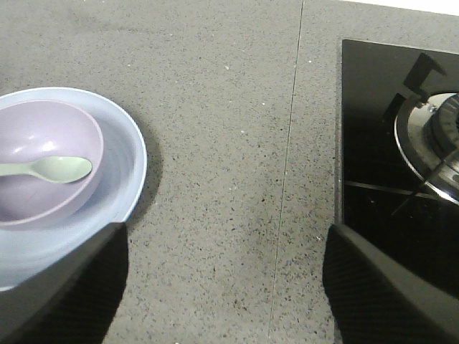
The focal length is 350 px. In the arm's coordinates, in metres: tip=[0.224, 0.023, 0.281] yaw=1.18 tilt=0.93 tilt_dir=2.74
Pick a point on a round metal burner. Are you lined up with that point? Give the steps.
Round metal burner: at (427, 128)
Going straight down, the gripper lands at: (217, 328)
Gap right in the picture ≈ 0.236 m
Gap up in the picture ≈ 0.214 m
Picture right, in the arm's axes = (cos(yaw), sin(yaw)) = (cos(1.18), sin(1.18)) = (0.381, 0.925)
Picture up, in the arm's axes = (-sin(yaw), cos(yaw)) = (-0.925, 0.381)
Move = gap right · picture right + gap up · picture up = 0.236 · (0.381, 0.925) + 0.214 · (-0.925, 0.381) = (-0.108, 0.300) m
New position = tip + move = (0.224, 0.023) + (-0.108, 0.300) = (0.116, 0.323) m
Length of the move = √((-0.108)² + 0.300²) = 0.319 m
Lined up (within 0.02 m)? 0.319 ≥ 0.02, so no
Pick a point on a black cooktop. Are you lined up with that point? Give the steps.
Black cooktop: at (404, 218)
Going straight down, the gripper lands at: (217, 328)
Gap right in the picture ≈ 0.184 m
Gap up in the picture ≈ 0.104 m
Picture right, in the arm's axes = (cos(yaw), sin(yaw)) = (cos(1.18), sin(1.18)) = (0.381, 0.925)
Picture up, in the arm's axes = (-sin(yaw), cos(yaw)) = (-0.925, 0.381)
Move = gap right · picture right + gap up · picture up = 0.184 · (0.381, 0.925) + 0.104 · (-0.925, 0.381) = (-0.026, 0.210) m
New position = tip + move = (0.224, 0.023) + (-0.026, 0.210) = (0.198, 0.233) m
Length of the move = √((-0.026)² + 0.210²) = 0.212 m
Lined up (within 0.02 m)? 0.212 ≥ 0.02, so no
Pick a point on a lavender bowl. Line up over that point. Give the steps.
Lavender bowl: at (39, 129)
Going straight down, the gripper lands at: (217, 328)
Gap right in the picture ≈ -0.191 m
Gap up in the picture ≈ 0.185 m
Picture right, in the arm's axes = (cos(yaw), sin(yaw)) = (cos(1.18), sin(1.18)) = (0.381, 0.925)
Picture up, in the arm's axes = (-sin(yaw), cos(yaw)) = (-0.925, 0.381)
Move = gap right · picture right + gap up · picture up = -0.191 · (0.381, 0.925) + 0.185 · (-0.925, 0.381) = (-0.244, -0.106) m
New position = tip + move = (0.224, 0.023) + (-0.244, -0.106) = (-0.020, -0.083) m
Length of the move = √((-0.244)² + (-0.106)²) = 0.266 m
Lined up before the move (within 0.02 m)? 0.266 ≥ 0.02, so no
